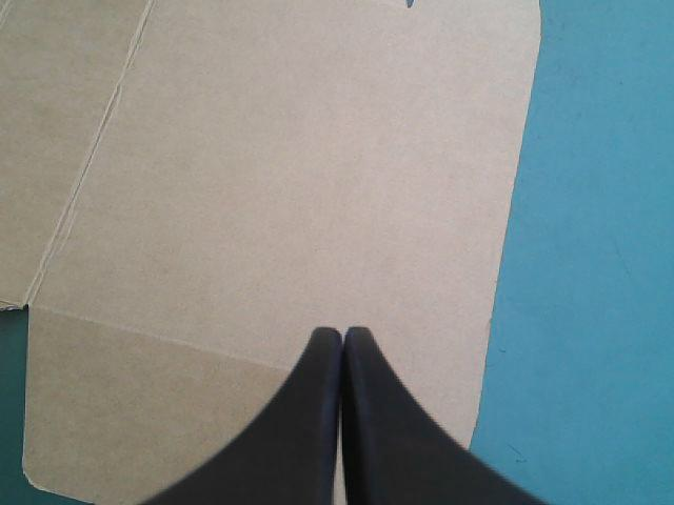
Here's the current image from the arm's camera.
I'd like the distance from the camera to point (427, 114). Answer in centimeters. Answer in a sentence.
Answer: The camera is 37.0 centimetres from point (427, 114).
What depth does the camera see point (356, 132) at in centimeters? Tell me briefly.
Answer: Somewhere near 36.4 centimetres.
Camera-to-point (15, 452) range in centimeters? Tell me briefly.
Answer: 30.0 centimetres, roughly.
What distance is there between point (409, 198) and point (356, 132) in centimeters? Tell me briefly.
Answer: 6.0 centimetres or so.
